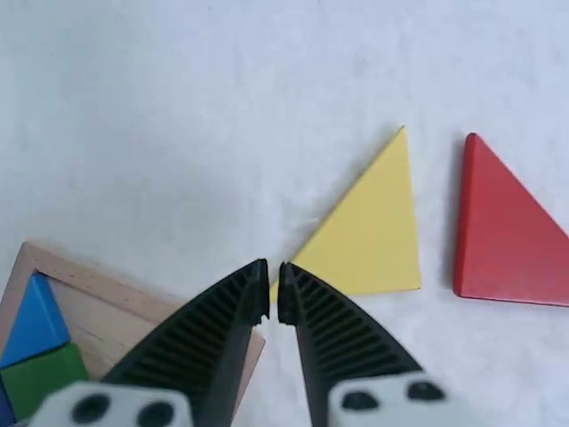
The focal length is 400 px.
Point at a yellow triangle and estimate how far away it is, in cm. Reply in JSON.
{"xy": [369, 237], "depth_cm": 17.7}
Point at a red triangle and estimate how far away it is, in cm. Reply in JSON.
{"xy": [501, 227], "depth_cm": 16.8}
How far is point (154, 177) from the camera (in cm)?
19.7
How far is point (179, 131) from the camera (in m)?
0.194
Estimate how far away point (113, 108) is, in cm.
19.9
